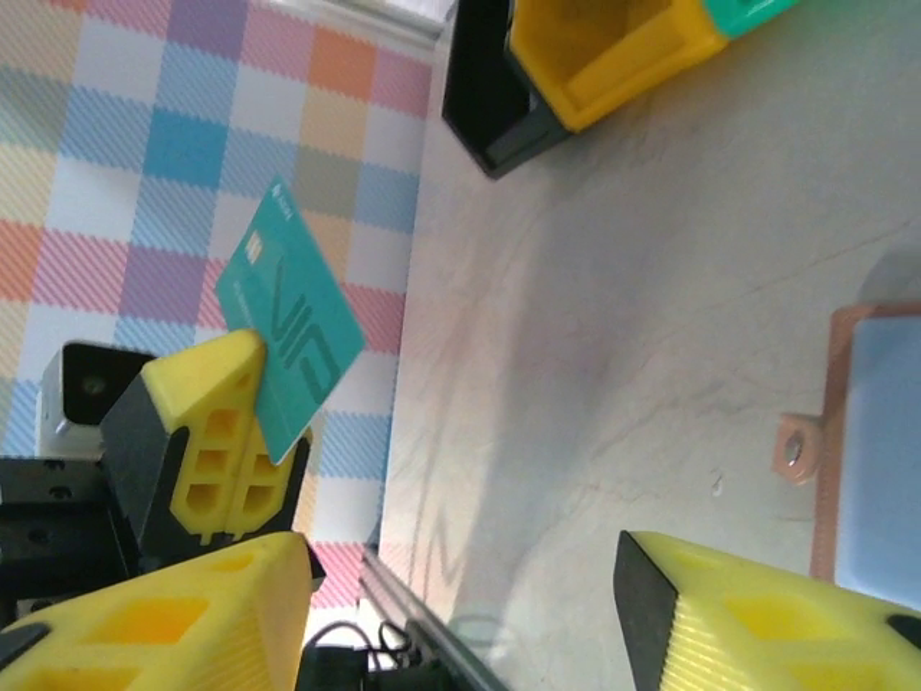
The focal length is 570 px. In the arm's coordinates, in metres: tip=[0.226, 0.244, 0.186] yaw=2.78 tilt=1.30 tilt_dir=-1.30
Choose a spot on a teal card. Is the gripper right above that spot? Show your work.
Teal card: pixel (288, 324)
Going straight down, the gripper lands: right of the image
Error right in the image ≈ -0.073 m
Error up in the image ≈ 0.073 m
Image right, in the arm's axes = (cos(yaw), sin(yaw)) = (cos(2.78), sin(2.78)) = (-0.935, 0.354)
Image up, in the arm's axes = (-sin(yaw), cos(yaw)) = (-0.354, -0.935)
Move = error right × image right + error up × image up = -0.073 × (-0.935, 0.354) + 0.073 × (-0.354, -0.935) = (0.042, -0.094) m
Target = tip + move = (0.226, 0.244) + (0.042, -0.094) = (0.268, 0.150) m
Distance to move = √(0.042² + (-0.094)²) = 0.103 m
Lined up (within 0.02 m)? 0.103 ≥ 0.02, so no
